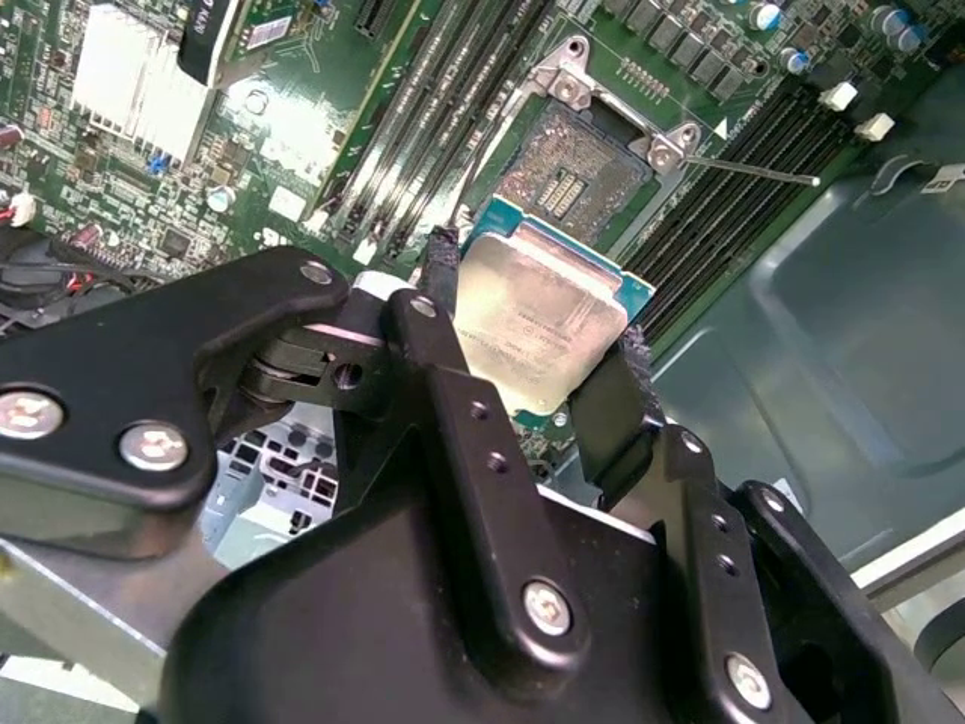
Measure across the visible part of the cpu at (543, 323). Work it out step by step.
Actual span: about 4.2 cm
Edges: (459, 272), (600, 358)
Apparent span = sqrt((600 - 459)^2 + (358 - 272)^2) = 165 px
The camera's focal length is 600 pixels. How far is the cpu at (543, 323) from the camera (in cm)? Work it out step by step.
Distance from the camera = focal length * actual span / apparent span = 600 * 4.2 / 165 = 15.3 cm
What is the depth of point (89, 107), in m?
0.230
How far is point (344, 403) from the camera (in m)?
0.107
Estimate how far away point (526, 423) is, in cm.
16.6
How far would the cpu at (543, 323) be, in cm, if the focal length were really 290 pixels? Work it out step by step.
Distance from the camera = focal length * actual span / apparent span = 290 * 4.2 / 165 = 7.4 cm
